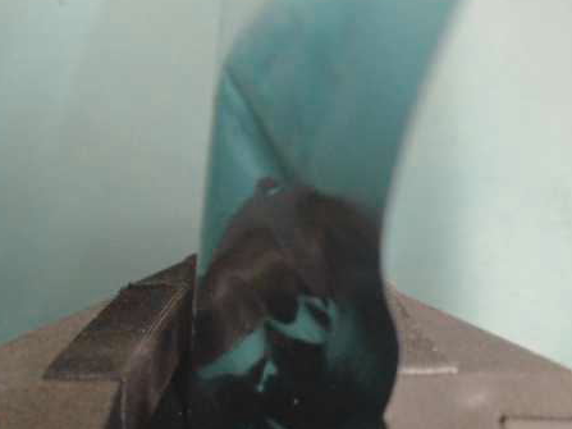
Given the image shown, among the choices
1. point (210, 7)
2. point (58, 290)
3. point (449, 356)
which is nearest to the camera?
point (449, 356)

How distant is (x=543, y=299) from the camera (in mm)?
212

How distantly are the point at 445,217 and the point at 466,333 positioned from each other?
119 mm

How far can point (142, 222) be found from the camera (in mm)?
200

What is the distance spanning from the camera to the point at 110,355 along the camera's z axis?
0.096 meters

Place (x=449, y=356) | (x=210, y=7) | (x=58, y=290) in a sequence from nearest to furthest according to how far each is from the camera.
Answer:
1. (x=449, y=356)
2. (x=58, y=290)
3. (x=210, y=7)

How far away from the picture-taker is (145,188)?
0.205m

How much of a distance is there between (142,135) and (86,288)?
0.047m

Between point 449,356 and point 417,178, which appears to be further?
point 417,178

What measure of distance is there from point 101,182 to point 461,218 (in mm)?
96

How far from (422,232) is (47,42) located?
0.379ft

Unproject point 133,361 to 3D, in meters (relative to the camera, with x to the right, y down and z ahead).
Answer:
(-0.018, 0.017, 0.095)

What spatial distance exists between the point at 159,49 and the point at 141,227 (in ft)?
0.196

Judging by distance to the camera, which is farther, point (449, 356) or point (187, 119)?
point (187, 119)

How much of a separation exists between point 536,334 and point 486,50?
0.100m

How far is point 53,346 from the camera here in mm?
99

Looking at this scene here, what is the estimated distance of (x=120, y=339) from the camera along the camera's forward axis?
0.331ft

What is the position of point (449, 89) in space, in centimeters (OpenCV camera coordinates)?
(5.0, -3.8, 25.0)

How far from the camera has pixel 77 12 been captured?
235mm

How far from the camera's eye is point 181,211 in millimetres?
203

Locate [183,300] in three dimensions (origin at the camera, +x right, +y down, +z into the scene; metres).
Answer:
(-0.015, 0.013, 0.120)

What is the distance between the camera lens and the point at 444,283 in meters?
0.210

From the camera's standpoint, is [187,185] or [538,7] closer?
[187,185]
